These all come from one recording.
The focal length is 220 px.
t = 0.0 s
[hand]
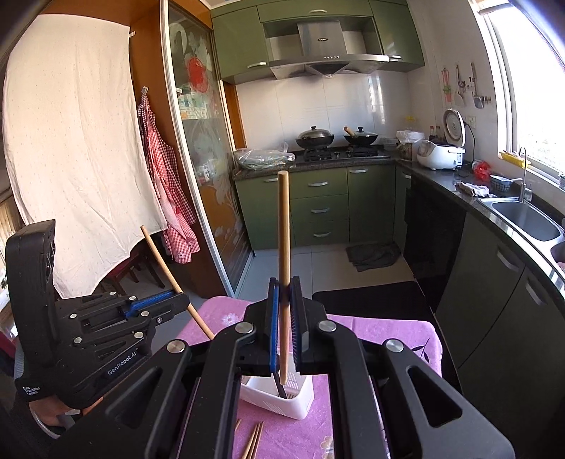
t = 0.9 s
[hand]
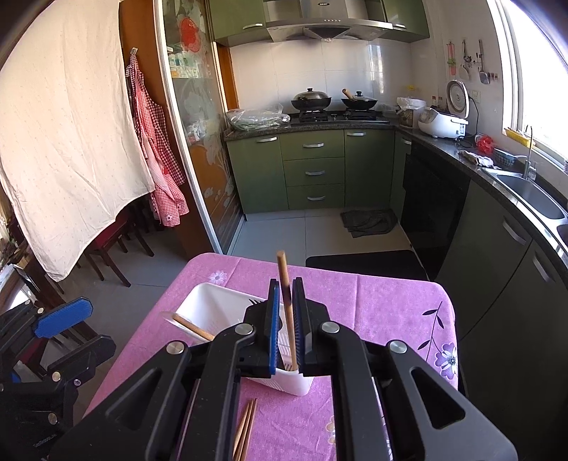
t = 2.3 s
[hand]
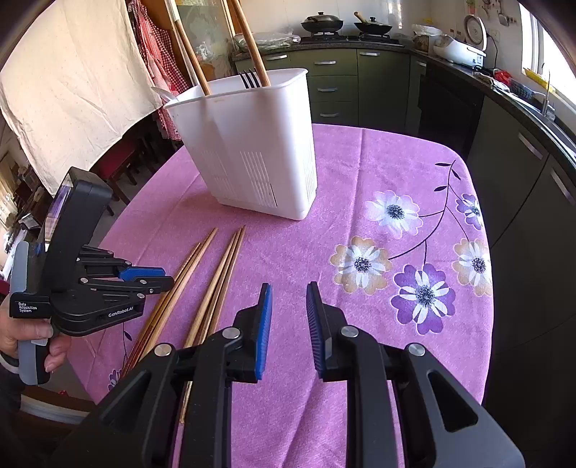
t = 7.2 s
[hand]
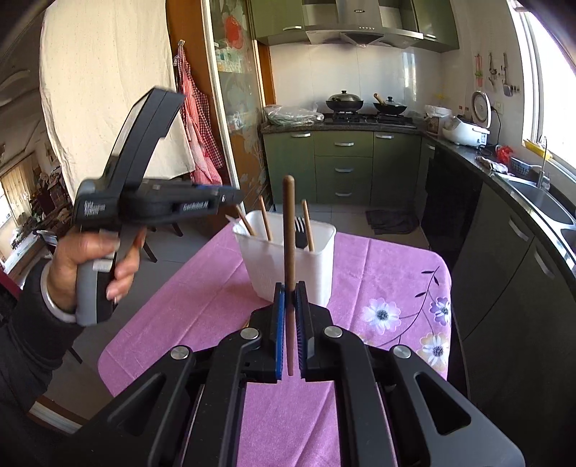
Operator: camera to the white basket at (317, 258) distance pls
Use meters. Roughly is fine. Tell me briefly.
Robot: Roughly 0.3 m.
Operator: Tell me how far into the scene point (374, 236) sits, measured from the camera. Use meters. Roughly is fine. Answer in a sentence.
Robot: It's about 1.7 m away.
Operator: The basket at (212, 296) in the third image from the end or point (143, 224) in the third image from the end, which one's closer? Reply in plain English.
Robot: the basket at (212, 296) in the third image from the end
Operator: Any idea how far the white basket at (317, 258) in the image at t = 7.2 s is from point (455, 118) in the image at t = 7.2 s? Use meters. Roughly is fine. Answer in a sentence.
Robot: It's about 1.5 m.
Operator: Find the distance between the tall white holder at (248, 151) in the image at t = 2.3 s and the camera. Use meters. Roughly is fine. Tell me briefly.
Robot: Estimated at 0.2 m.
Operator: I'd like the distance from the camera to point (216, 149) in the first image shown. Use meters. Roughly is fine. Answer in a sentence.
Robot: Its depth is about 1.5 m.
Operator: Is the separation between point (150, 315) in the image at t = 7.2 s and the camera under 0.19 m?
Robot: no
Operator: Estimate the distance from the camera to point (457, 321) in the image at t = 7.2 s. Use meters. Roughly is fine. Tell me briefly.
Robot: Maybe 0.9 m.
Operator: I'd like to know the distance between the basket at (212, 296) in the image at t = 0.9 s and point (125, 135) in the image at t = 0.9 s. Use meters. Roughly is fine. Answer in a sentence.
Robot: The distance is about 1.1 m.
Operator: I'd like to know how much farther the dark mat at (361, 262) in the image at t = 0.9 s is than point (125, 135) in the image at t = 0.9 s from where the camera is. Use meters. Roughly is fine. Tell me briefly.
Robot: Approximately 0.5 m.
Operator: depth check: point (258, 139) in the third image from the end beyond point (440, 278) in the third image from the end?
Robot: yes
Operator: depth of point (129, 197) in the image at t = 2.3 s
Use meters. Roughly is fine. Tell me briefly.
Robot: 1.7 m.
